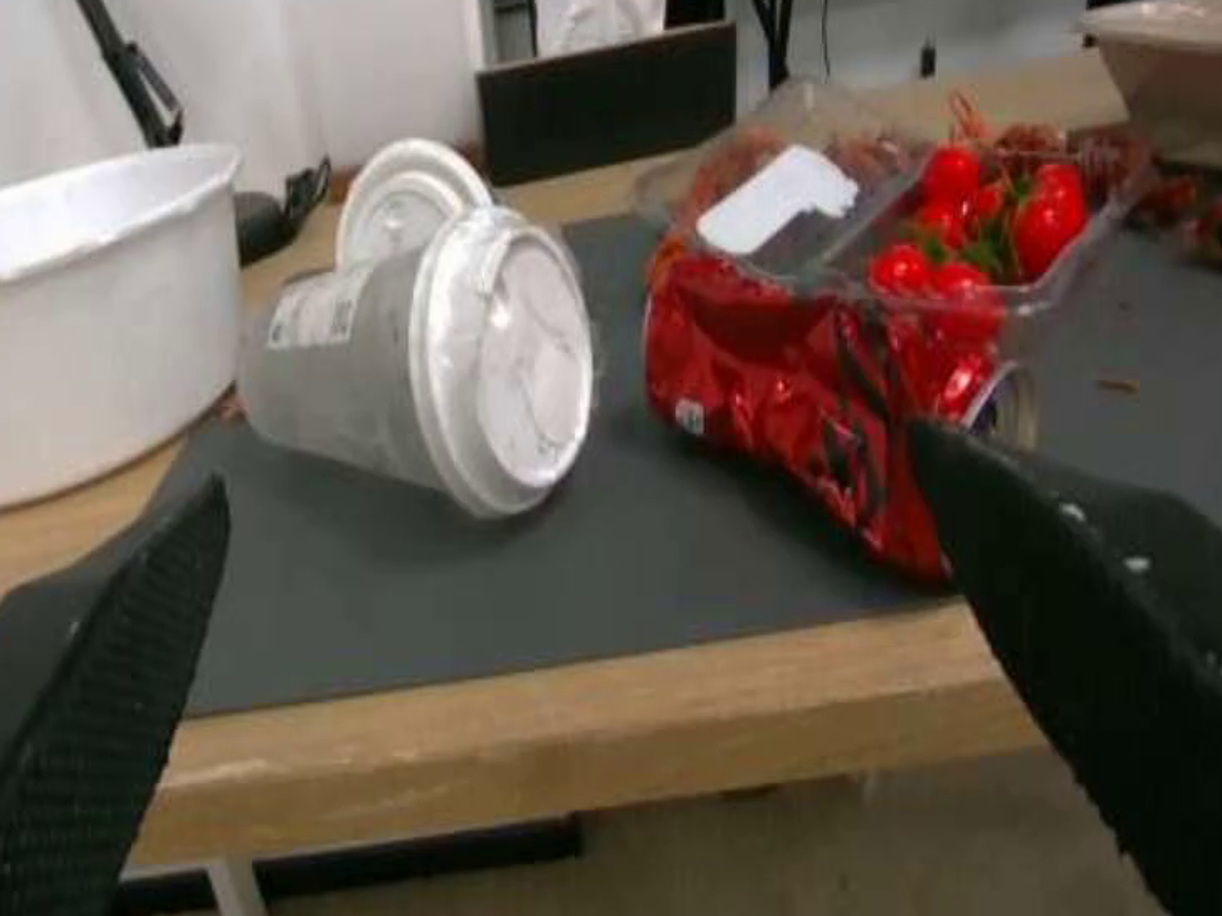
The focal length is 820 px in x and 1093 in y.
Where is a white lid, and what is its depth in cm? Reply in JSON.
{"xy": [419, 185], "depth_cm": 40.3}
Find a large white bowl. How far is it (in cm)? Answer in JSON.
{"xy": [15, 340], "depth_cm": 35.5}
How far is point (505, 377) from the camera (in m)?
0.28
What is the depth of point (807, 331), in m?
0.27
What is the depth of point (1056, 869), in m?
1.01
